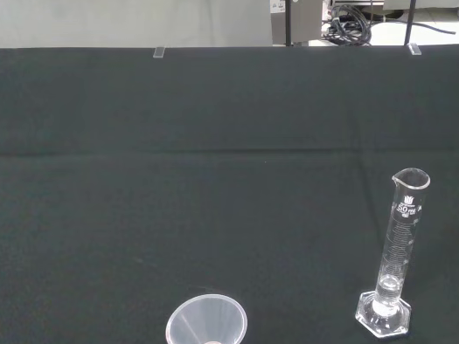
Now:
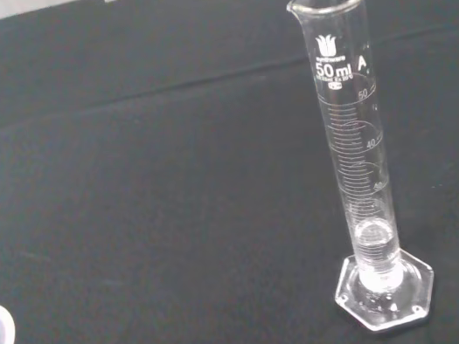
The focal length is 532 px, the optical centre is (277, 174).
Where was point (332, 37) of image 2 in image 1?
[412, 198]
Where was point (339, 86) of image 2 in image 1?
[407, 216]
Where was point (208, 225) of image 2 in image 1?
[268, 259]
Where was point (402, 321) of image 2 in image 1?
[394, 334]
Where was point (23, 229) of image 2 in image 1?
[129, 240]
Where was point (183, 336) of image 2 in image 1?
[261, 327]
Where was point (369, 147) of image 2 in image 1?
[409, 244]
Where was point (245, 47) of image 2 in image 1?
[278, 128]
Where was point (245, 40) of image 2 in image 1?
[277, 122]
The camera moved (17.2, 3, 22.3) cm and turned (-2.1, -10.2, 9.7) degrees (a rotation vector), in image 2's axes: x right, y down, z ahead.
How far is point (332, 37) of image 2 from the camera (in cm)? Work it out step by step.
In image 1: (412, 198)
Lens distortion: small
Corrected for the turn = (412, 198) rotated by (2.1, 10.2, -9.7) degrees = (519, 147)
Disparity in x = 519 - 332 = 187 px
Pixels from centre = 519 - 277 = 242 px
Depth = (focal length × move right - pixels from centre × move ahead) / disparity = (532 × 17.2 - 242 × 22.3) / 187 = (9150.4 - 5396.6) / 187 = 3753.8 / 187 = 20.1 cm
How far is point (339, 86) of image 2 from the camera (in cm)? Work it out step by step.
In image 1: (407, 216)
Lens distortion: small
Corrected for the turn = (407, 216) rotated by (2.1, 10.2, -9.7) degrees = (516, 166)
Disparity in x = 516 - 339 = 177 px
Pixels from centre = 516 - 277 = 239 px
Depth = (focal length × move right - pixels from centre × move ahead) / disparity = (532 × 17.2 - 239 × 22.3) / 177 = (9150.4 - 5329.7) / 177 = 3820.7 / 177 = 21.6 cm
